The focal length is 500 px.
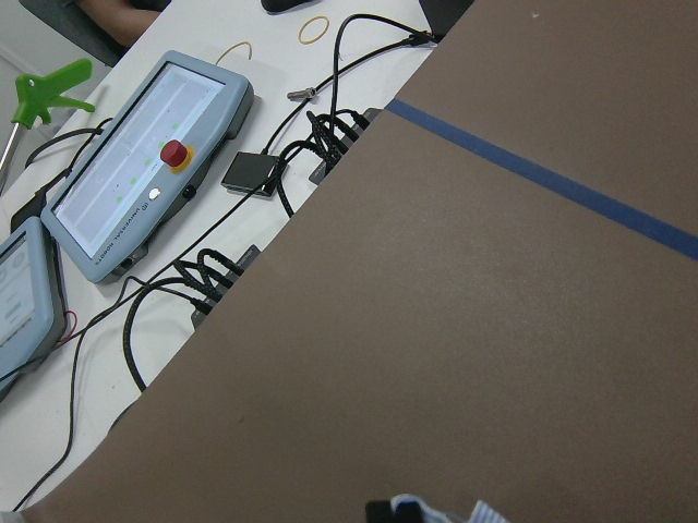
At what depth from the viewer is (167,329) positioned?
514 millimetres

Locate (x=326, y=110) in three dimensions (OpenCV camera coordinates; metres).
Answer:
(-0.026, -0.163, 0.551)

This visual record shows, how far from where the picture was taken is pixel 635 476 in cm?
19.5

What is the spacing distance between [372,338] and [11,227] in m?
0.699

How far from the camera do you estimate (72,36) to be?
104.6cm

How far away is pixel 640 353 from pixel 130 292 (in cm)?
51.5

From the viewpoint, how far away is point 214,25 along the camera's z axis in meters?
0.761

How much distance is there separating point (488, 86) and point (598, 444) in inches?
8.56

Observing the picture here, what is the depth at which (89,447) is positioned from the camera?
1.623 feet

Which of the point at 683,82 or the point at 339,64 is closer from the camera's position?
the point at 683,82

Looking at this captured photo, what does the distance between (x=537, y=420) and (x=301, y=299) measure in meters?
0.153

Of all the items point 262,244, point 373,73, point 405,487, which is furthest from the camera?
point 373,73

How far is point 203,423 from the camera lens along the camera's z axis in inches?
12.06

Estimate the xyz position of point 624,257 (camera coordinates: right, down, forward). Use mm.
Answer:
(127, -1, 234)

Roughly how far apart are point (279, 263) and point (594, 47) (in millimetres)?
232

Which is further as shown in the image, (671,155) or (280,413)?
(280,413)

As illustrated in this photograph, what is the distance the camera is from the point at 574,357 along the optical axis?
0.224 meters

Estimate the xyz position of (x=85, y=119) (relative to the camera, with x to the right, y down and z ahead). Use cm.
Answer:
(-43.8, -23.3, 83.3)

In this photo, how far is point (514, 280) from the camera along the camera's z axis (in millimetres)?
254

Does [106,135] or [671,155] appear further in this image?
[106,135]

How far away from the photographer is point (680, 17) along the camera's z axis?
0.276 m

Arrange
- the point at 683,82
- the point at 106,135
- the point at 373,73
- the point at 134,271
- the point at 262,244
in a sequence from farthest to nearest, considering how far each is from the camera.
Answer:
the point at 106,135
the point at 134,271
the point at 373,73
the point at 262,244
the point at 683,82

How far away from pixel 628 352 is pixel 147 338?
452 millimetres
